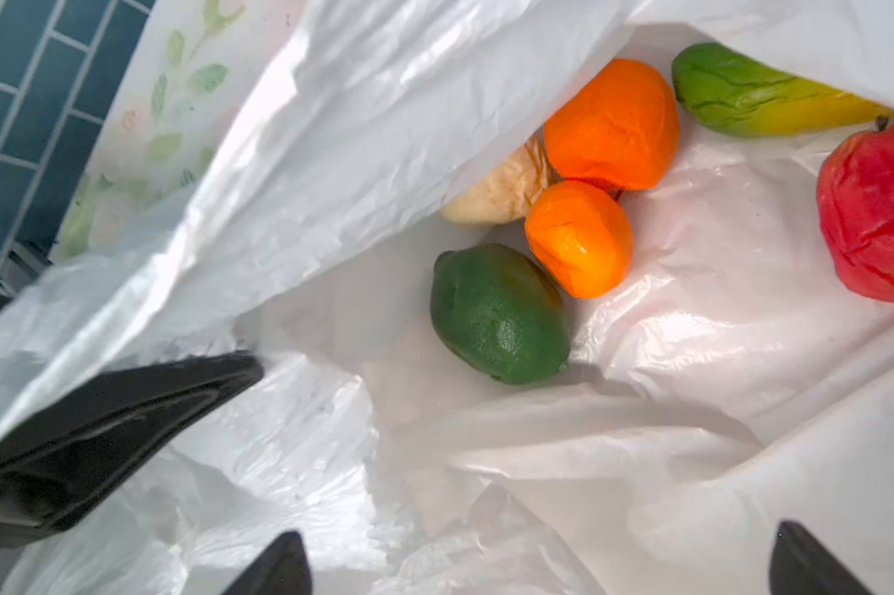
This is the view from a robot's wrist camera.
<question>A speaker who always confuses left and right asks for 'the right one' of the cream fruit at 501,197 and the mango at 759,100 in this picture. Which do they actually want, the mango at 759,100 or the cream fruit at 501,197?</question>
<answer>the cream fruit</answer>
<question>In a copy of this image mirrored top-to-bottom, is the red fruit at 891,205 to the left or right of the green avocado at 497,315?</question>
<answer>right</answer>
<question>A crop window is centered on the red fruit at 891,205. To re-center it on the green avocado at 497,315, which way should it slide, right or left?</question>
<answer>left</answer>
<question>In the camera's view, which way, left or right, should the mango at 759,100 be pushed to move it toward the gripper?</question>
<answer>left</answer>
